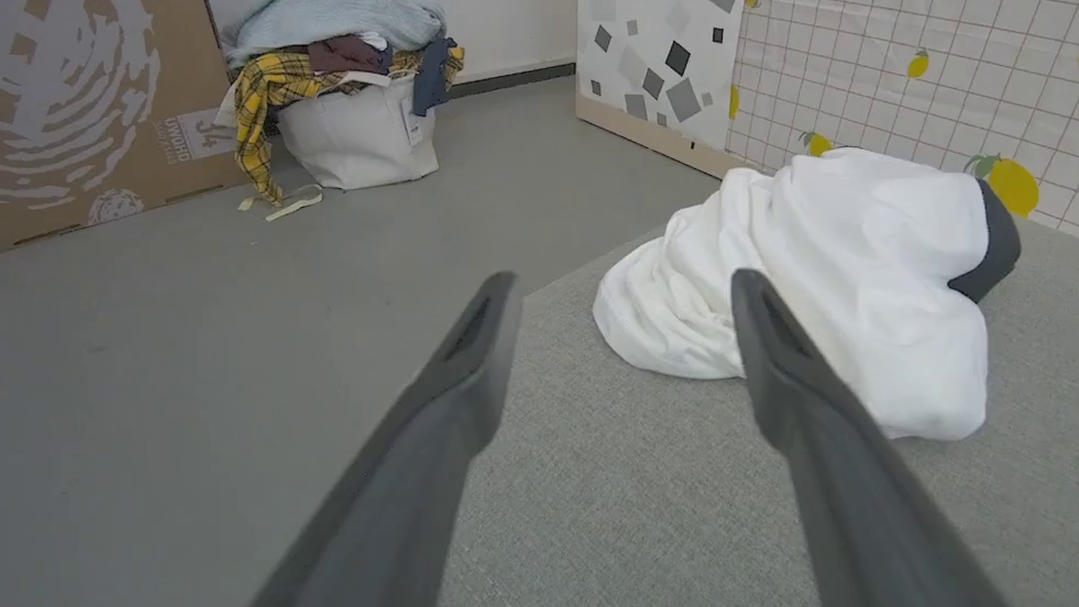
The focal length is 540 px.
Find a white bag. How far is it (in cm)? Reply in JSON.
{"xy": [354, 136], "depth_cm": 120.6}
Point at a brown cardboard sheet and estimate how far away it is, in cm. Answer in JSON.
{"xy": [34, 61], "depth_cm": 95.0}
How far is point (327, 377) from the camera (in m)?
0.81
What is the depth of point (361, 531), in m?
0.06
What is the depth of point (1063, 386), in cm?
27.8
